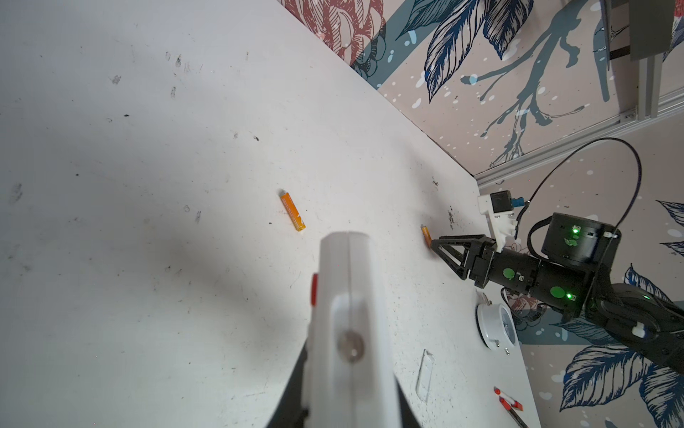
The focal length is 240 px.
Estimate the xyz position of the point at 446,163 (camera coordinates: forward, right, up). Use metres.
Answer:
(0.698, 0.308, 0.122)

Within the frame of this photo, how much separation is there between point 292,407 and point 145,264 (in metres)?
0.18

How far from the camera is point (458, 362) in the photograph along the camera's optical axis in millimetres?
423

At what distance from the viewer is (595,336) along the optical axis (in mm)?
596

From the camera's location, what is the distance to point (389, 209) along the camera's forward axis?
42.1 cm

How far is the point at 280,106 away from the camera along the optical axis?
0.32 metres

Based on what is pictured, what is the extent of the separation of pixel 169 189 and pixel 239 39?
21.4cm

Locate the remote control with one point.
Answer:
(348, 296)

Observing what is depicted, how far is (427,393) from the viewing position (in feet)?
1.12

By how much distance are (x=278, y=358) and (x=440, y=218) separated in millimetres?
455

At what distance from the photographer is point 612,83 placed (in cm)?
57.3

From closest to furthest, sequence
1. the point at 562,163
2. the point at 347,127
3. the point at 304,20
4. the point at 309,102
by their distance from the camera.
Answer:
the point at 309,102 < the point at 347,127 < the point at 304,20 < the point at 562,163

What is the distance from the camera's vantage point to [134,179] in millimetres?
189

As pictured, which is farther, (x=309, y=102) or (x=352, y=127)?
(x=352, y=127)

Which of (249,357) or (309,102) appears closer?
(249,357)

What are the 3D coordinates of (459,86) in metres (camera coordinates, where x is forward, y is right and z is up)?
(0.585, 0.288, 0.278)

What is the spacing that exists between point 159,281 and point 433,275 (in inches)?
16.69

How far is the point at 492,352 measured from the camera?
1.724 feet
